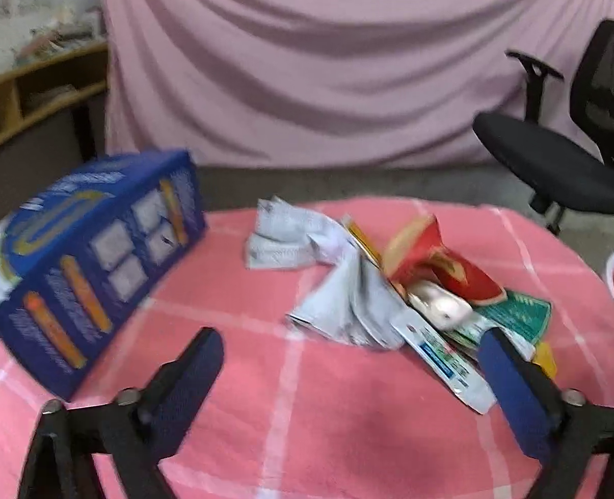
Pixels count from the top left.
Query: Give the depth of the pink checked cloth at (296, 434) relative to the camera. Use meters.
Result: 0.13
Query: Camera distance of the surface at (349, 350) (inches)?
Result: 7
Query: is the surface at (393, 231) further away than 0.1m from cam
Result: Yes
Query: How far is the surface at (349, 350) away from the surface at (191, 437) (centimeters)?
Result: 10
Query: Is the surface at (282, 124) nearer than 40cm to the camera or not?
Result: No
